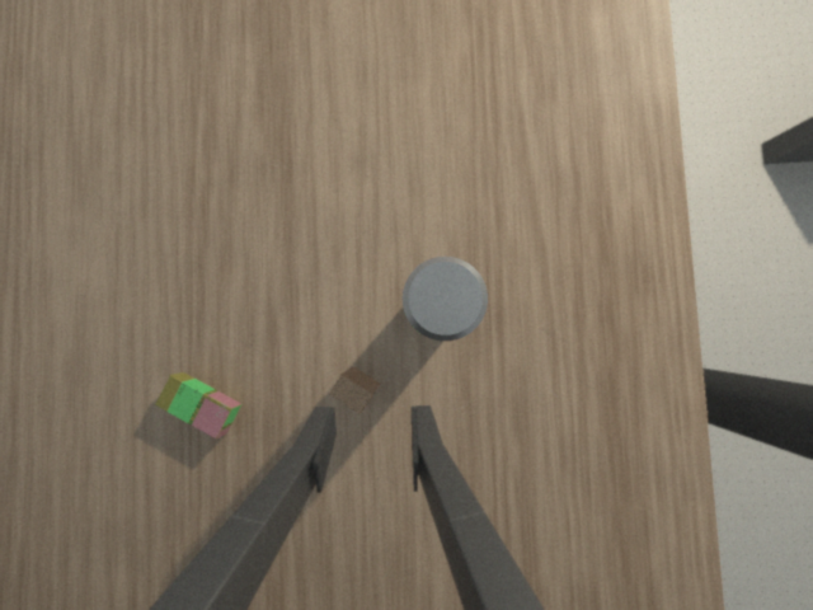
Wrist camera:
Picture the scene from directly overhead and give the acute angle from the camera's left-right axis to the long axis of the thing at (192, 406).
27°
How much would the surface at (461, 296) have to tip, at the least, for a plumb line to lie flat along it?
90°
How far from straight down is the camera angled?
4°
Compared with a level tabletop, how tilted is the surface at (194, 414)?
0°
